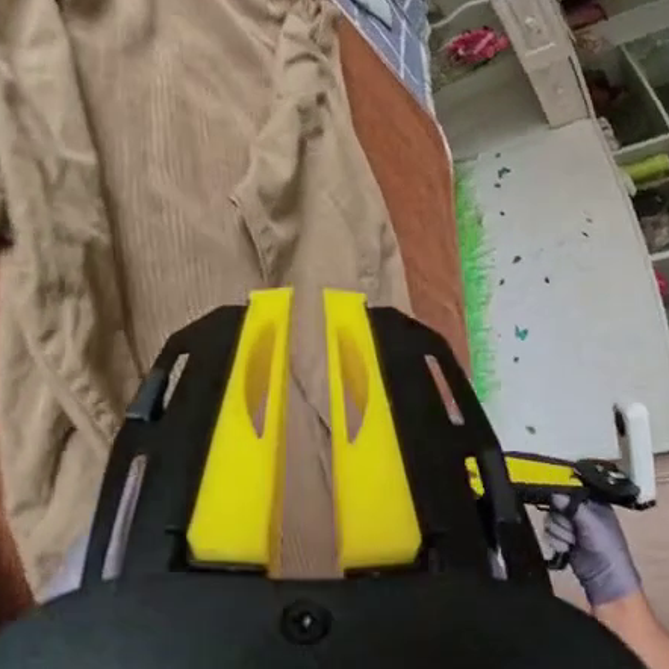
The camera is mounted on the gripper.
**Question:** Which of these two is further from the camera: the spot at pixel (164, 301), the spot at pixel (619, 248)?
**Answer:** The spot at pixel (619, 248)

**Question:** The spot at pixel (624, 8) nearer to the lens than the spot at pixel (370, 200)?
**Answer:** No

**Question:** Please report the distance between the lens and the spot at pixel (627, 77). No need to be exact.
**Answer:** 7 feet

